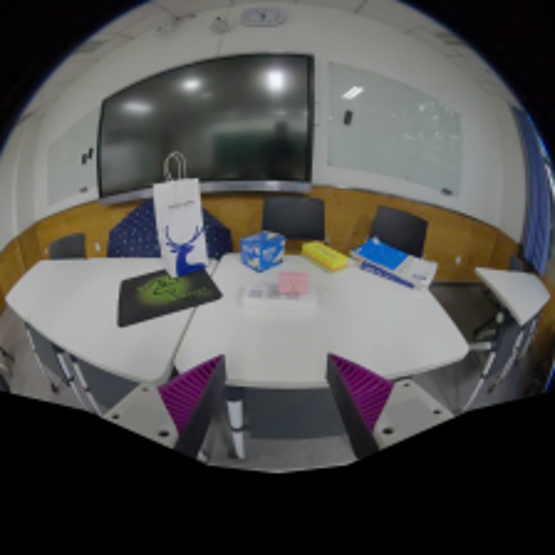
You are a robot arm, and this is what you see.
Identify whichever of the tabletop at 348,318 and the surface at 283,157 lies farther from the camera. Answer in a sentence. Comparing how far the tabletop at 348,318 and the surface at 283,157 are from the camera, the farther is the surface at 283,157.
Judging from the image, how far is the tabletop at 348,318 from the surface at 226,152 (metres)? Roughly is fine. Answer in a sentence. The actual distance between the tabletop at 348,318 and the surface at 226,152 is close to 1.38 metres.
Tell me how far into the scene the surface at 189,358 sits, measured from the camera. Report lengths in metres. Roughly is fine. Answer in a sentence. The range from the camera to the surface at 189,358 is 0.37 metres.
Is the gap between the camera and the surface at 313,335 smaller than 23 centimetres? No.
